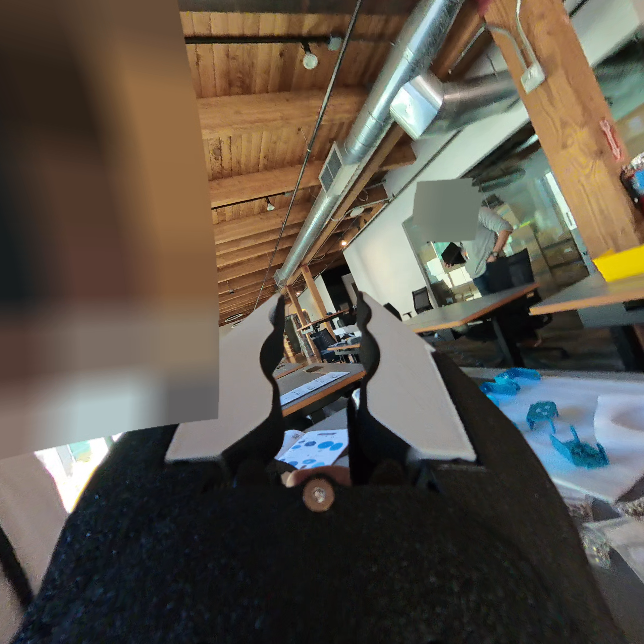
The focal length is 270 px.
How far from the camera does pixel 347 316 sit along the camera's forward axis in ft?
16.189

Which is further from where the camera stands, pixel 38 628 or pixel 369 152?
pixel 369 152

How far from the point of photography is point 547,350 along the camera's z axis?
2333 millimetres

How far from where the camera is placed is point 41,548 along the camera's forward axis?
0.243 metres

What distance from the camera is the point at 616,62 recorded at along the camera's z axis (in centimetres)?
264.2

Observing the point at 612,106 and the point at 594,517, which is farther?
the point at 612,106

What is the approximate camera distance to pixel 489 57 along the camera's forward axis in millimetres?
3050

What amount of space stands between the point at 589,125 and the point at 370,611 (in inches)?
110.46

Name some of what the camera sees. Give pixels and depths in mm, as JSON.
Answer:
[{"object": "instruction sheet", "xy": [313, 449], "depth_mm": 719}]

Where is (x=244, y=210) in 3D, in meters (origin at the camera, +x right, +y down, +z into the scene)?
(-1.324, -1.888, 4.588)

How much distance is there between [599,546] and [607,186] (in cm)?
250.9

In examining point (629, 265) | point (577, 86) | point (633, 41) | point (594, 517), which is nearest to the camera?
point (594, 517)

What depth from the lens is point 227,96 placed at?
8.552ft

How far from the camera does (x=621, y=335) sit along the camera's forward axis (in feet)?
4.026

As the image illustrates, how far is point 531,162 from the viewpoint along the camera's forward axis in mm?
3625

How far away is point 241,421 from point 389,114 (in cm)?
348.8

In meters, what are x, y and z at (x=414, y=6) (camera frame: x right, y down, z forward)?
(0.717, -2.451, 2.097)

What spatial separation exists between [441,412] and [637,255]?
1536 millimetres
